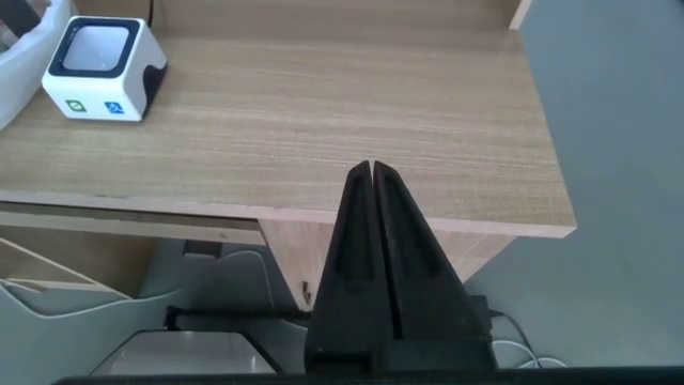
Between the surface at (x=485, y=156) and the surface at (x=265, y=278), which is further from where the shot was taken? surface at (x=265, y=278)
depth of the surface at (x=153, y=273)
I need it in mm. 1031
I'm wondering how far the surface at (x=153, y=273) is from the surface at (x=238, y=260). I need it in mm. 251
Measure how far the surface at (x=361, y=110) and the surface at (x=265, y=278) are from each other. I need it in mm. 731
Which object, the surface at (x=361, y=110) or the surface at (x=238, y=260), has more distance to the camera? surface at (x=238, y=260)
